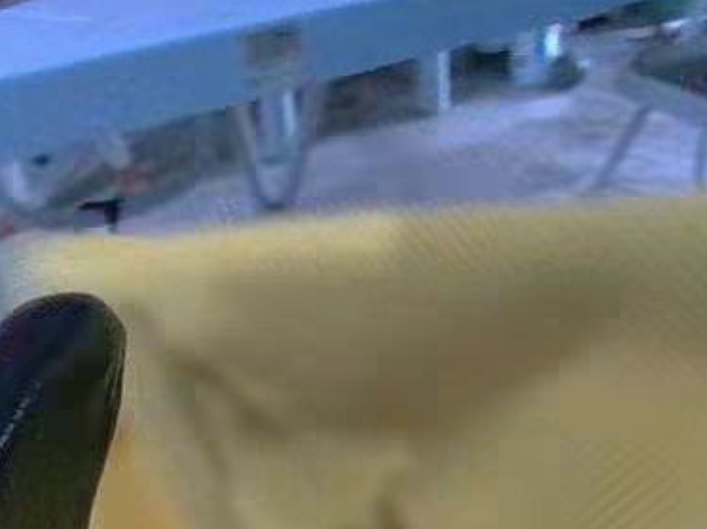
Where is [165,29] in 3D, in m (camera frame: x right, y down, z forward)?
(-0.096, -0.121, 0.394)

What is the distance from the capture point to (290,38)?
0.411 m

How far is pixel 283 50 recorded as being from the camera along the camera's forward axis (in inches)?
16.18

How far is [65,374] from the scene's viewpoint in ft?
0.259

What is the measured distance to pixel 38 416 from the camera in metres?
0.072

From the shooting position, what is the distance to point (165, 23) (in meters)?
0.399

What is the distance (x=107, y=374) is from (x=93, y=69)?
0.307 metres

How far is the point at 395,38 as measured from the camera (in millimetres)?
450

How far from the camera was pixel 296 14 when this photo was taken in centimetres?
41.1

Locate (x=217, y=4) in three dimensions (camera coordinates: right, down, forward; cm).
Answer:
(-7.5, -14.3, 42.4)

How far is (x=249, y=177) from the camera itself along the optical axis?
3.134ft

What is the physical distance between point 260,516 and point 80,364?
5.8cm

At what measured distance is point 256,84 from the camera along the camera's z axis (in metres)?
0.410

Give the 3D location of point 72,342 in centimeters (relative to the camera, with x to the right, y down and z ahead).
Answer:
(-3.1, 0.9, 8.4)

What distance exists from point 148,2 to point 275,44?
82 mm
